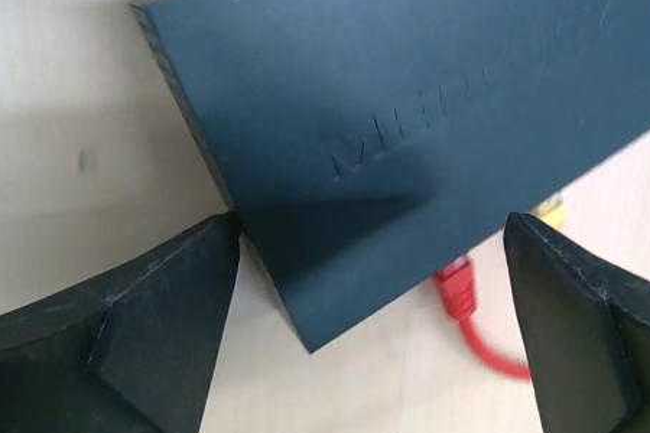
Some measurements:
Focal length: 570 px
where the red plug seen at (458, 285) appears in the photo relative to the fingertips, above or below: below
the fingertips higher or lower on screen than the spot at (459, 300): higher
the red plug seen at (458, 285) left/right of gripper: right
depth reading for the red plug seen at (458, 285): 20.2 cm
